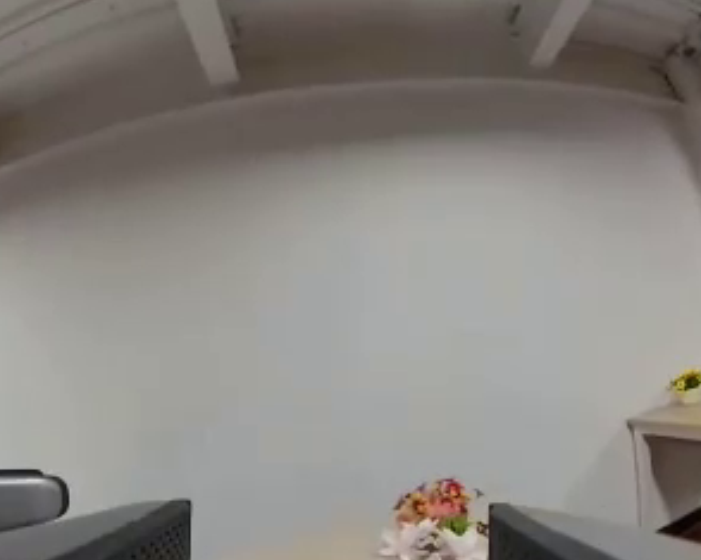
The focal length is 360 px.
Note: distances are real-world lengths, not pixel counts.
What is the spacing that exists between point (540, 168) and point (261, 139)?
139.5 cm

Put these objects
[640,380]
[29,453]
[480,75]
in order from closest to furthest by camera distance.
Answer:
[29,453] < [640,380] < [480,75]

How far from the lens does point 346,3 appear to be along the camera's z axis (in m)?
1.613

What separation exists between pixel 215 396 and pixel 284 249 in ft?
2.243

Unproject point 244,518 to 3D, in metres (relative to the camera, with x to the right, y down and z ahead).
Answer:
(-0.430, 0.966, 1.243)

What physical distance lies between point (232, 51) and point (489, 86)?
4.308 feet

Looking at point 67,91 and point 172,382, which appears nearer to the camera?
point 172,382

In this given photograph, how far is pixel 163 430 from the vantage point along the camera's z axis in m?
1.305

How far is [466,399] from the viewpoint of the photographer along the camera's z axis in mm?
1419

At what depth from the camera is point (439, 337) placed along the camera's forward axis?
1476mm

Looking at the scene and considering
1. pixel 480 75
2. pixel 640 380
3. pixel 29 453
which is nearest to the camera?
pixel 29 453

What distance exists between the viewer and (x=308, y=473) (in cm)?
130.7

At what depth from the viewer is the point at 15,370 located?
1.304 meters

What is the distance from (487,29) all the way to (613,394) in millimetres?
2076

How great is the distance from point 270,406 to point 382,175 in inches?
44.51

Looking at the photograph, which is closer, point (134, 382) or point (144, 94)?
point (134, 382)

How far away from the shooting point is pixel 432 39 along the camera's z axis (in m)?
1.782

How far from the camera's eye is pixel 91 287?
1.428m

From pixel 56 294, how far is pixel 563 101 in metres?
2.882

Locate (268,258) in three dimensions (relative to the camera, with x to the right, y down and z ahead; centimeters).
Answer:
(-34.9, -9.4, 151.0)

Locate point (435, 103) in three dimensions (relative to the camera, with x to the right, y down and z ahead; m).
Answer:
(0.437, -0.915, 1.770)

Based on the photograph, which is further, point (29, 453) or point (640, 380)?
point (640, 380)

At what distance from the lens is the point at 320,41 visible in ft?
5.645
